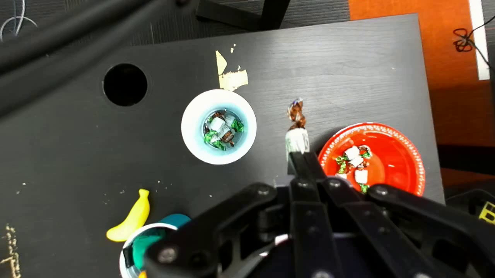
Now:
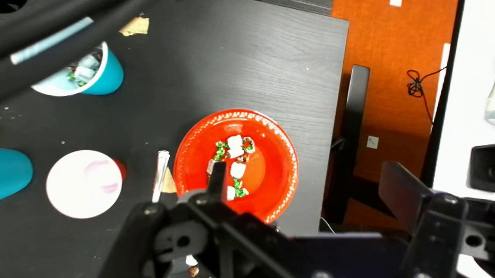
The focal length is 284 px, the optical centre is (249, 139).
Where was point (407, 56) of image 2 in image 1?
[434, 12]
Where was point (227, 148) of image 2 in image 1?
[347, 160]
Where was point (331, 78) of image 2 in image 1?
[417, 69]
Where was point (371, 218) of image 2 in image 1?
[446, 179]
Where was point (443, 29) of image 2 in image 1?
out of view
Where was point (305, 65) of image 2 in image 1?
[390, 65]
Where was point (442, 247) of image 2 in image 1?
on the gripper
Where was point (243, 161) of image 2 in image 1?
[364, 167]
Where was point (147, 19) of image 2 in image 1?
[244, 71]
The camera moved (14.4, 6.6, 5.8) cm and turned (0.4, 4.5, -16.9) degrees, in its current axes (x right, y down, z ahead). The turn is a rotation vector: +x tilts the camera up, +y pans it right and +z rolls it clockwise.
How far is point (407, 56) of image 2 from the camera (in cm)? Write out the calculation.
In image 1: (434, 12)
Lens distortion: small
Corrected for the turn = (434, 12) rotated by (-0.4, -4.5, 16.9) degrees = (430, 74)
Shift in x = 430 - 407 = 23 px
Pixels from centre = 430 - 249 = 181 px
Depth = (focal length × move right - pixels from centre × move ahead) / shift = (284 × 14.4 - 181 × 5.8) / 23 = (4089.6 - 1049.8) / 23 = 3039.8 / 23 = 132.2 cm
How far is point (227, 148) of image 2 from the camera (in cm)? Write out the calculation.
In image 1: (347, 160)
Lens distortion: small
Corrected for the turn = (347, 160) rotated by (-0.4, -4.5, 16.9) degrees = (313, 185)
Shift in x = 313 - 227 = 86 px
Pixels from centre = 313 - 249 = 64 px
Depth = (focal length × move right - pixels from centre × move ahead) / shift = (284 × 14.4 - 64 × 5.8) / 86 = (4089.6 - 371.2) / 86 = 3718.4 / 86 = 43.2 cm
